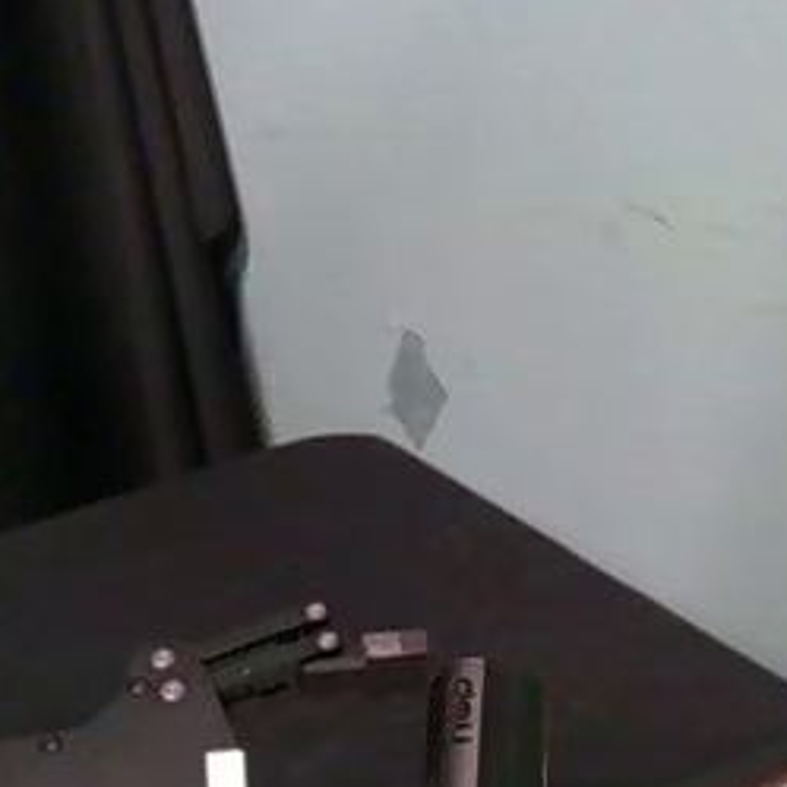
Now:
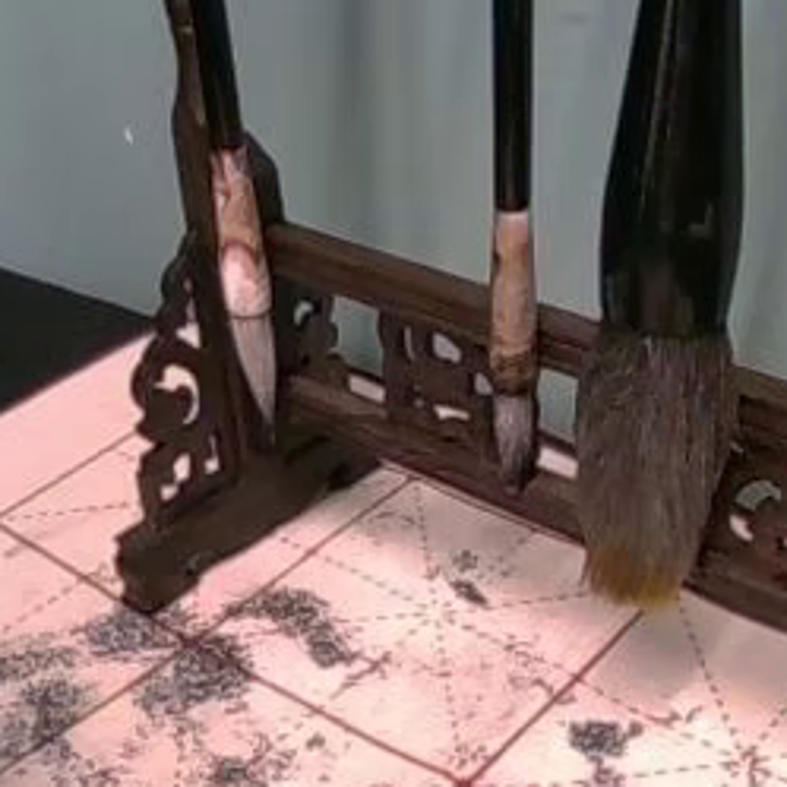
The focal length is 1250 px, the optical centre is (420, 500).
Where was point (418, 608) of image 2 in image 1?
out of view
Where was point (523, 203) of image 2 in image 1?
out of view
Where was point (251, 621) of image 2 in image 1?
out of view
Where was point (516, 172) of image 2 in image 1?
out of view
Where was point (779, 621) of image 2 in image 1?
out of view
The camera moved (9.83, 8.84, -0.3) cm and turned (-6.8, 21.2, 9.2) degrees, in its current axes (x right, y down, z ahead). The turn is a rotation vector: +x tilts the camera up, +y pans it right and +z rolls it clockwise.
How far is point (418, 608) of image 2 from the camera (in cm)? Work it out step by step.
Match in image 1: out of view, so can't triangulate
Estimated depth ≈ 35.5 cm
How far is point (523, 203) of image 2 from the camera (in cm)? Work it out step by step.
Match in image 1: out of view, so can't triangulate
Estimated depth ≈ 25.1 cm
